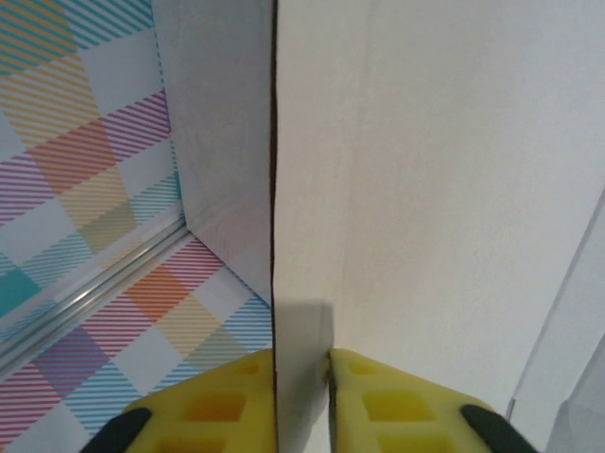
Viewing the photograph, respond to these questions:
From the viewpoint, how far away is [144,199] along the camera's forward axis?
2.038 feet

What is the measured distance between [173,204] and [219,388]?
66.7cm

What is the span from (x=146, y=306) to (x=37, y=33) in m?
0.486

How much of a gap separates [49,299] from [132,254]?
0.498ft

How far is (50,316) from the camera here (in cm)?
62.7

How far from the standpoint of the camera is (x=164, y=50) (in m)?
0.410

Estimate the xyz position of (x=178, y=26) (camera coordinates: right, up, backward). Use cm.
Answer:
(-11.9, 20.0, -36.6)

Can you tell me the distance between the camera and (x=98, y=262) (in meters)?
0.646

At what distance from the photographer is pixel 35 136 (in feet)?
1.307

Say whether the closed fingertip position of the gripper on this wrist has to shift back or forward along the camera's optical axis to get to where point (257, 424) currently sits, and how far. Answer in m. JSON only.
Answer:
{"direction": "back", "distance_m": 0.033}

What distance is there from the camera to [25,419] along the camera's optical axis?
22.44 inches

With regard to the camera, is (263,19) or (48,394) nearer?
(263,19)

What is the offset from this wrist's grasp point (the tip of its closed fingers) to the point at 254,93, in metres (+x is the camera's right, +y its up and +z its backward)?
(-0.042, 0.162, -0.257)

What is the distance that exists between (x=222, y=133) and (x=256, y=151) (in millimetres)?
56

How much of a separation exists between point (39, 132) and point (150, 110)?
0.138 m

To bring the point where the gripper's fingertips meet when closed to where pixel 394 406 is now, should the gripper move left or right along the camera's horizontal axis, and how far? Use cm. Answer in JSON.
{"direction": "right", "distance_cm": 1.7}

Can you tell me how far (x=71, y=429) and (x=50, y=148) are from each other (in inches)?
17.32

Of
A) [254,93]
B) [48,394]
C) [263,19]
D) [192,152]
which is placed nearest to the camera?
[263,19]

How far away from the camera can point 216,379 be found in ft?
0.243

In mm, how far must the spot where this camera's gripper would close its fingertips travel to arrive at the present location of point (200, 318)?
649

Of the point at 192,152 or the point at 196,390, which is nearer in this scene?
the point at 196,390

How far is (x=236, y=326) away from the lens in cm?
70.5

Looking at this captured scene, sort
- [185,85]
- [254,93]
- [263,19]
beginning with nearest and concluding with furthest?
[263,19] → [254,93] → [185,85]

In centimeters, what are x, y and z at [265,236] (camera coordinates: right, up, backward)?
(-4.6, -1.2, -51.7)

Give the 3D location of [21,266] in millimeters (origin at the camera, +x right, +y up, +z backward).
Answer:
(-385, -54, -512)

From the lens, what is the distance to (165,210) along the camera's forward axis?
69.3 cm

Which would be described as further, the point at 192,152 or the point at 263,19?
the point at 192,152
